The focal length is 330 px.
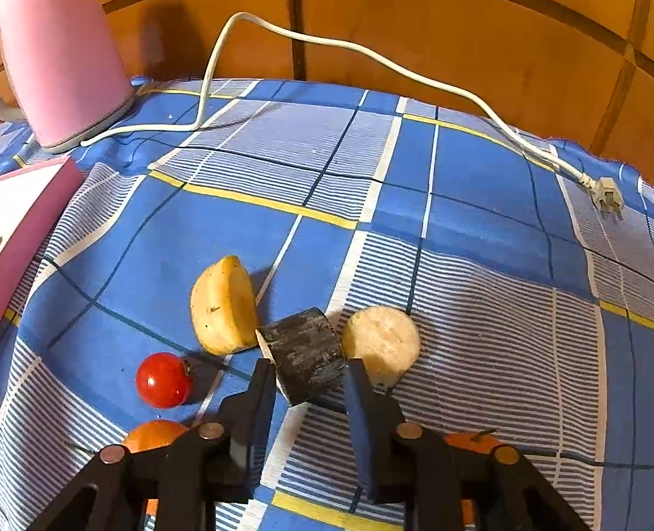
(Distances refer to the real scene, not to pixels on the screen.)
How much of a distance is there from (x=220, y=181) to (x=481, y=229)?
0.184 metres

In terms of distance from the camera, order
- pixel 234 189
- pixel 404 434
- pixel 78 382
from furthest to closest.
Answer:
pixel 234 189, pixel 78 382, pixel 404 434

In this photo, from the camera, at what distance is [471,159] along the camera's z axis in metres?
0.247

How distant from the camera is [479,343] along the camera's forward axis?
0.153 m

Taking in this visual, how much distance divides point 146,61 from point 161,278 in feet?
1.371

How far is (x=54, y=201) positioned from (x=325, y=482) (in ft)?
0.890

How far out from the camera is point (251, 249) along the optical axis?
187mm

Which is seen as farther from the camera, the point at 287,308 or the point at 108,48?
the point at 108,48

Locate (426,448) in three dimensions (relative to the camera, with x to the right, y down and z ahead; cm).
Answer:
(2.4, 4.3, 6.7)

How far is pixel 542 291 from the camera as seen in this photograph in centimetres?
17.1

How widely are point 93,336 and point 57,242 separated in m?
0.077

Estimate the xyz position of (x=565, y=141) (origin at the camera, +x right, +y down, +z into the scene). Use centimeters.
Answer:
(28.0, -14.7, 29.0)

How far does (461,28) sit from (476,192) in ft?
0.650

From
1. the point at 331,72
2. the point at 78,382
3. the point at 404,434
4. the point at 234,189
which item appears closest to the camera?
the point at 404,434

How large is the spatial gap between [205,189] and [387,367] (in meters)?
0.171

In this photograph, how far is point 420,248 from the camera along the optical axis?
190mm

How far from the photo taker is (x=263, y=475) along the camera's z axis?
11.3cm

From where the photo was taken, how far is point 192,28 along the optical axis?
1.066 ft

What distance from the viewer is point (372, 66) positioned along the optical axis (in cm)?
32.0

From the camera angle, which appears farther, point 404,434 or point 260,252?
point 260,252

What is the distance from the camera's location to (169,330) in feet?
0.497

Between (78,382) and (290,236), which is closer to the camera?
(78,382)

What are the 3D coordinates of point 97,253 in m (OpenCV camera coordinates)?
(-0.150, -0.010, 0.178)
